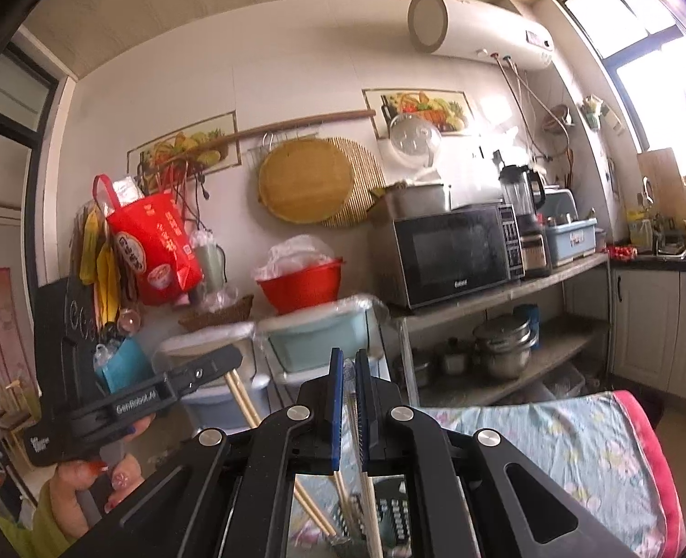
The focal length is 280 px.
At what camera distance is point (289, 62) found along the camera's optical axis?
1.063m

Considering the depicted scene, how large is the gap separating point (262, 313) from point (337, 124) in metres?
0.852

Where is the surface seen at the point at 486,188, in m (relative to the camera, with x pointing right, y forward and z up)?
(0.693, 1.196, 0.444)

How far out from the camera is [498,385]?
2.820 feet

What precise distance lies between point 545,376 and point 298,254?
1.160m

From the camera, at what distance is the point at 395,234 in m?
0.773

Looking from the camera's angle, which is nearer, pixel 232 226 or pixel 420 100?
pixel 232 226

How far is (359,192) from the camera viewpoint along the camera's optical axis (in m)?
1.088

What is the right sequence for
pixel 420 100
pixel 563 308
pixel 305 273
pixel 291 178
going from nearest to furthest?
pixel 305 273 → pixel 291 178 → pixel 420 100 → pixel 563 308

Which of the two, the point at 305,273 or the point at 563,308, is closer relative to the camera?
the point at 305,273

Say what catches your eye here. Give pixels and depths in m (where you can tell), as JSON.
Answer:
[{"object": "stick", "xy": [243, 401]}, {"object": "basket", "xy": [395, 515], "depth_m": 0.270}]

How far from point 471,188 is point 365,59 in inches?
33.32

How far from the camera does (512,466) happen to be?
0.049m

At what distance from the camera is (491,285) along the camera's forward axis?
0.826 metres

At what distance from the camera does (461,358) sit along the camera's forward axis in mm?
1015

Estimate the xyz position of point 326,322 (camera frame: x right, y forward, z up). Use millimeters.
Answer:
(-44, 752, -117)

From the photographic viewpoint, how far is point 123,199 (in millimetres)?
720

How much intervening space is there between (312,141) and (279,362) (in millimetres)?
858
